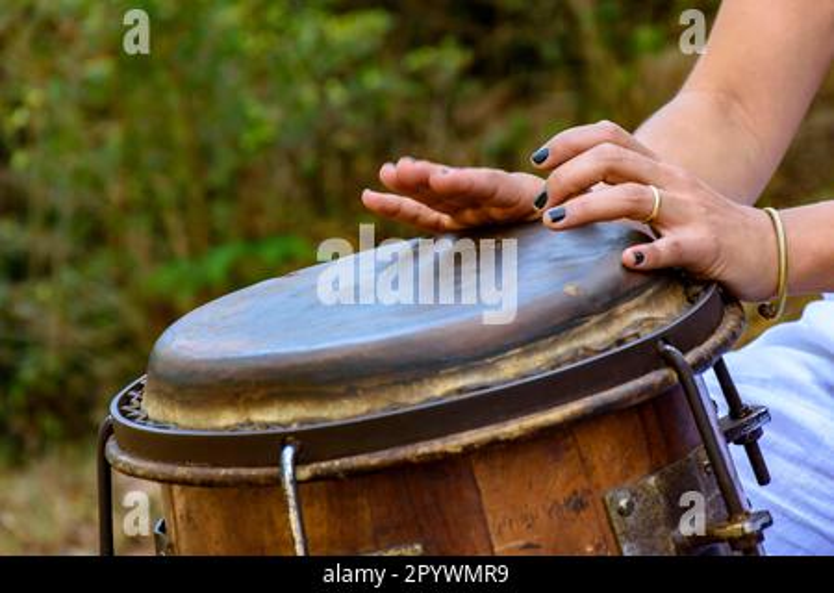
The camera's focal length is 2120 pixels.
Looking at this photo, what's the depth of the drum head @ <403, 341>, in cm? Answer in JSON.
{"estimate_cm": 112.4}
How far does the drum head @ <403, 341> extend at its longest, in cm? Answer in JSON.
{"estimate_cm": 29.4}
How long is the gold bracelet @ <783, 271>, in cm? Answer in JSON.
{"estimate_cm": 6.3}
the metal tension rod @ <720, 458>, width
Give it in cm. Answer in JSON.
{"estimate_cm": 1.1}
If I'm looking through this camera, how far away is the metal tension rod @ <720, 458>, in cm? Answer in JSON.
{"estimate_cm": 113.8}
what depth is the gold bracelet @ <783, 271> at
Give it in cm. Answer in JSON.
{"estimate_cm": 124.4}
